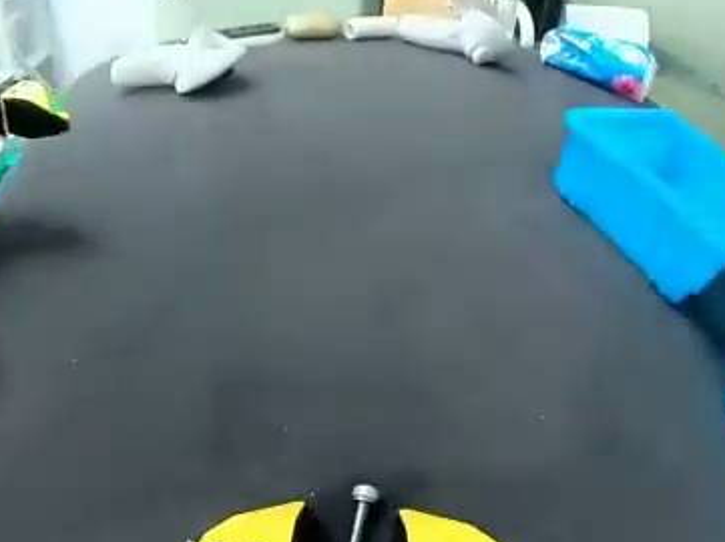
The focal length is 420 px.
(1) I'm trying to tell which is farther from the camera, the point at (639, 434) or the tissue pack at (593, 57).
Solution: tissue pack at (593, 57)
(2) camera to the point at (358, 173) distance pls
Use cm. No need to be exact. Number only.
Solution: 24
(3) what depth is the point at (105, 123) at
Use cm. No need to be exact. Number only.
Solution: 30
